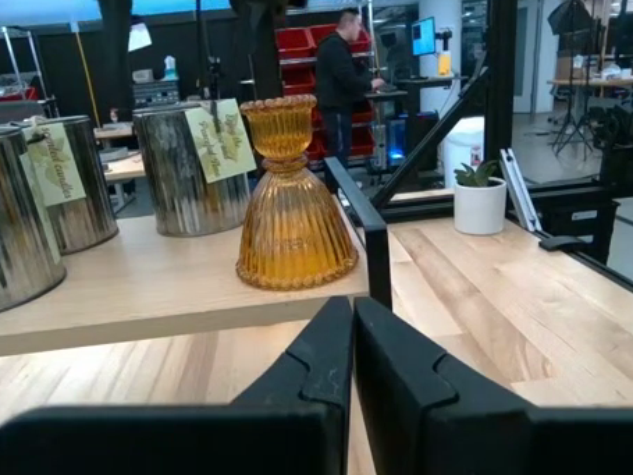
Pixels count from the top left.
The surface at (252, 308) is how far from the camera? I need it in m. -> 0.21 meters
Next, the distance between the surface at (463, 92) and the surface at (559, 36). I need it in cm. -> 361 centimeters
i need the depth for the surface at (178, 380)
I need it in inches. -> 17 inches
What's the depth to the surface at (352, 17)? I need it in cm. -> 300 centimeters
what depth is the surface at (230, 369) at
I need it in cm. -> 43 centimeters
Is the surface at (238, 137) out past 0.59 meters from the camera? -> no
